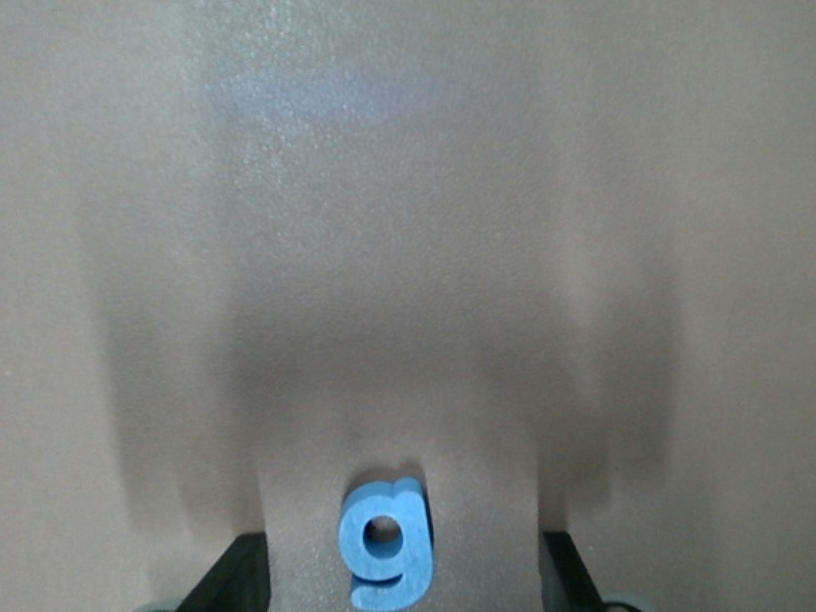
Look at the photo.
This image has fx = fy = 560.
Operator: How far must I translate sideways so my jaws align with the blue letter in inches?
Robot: 0.1 inches left
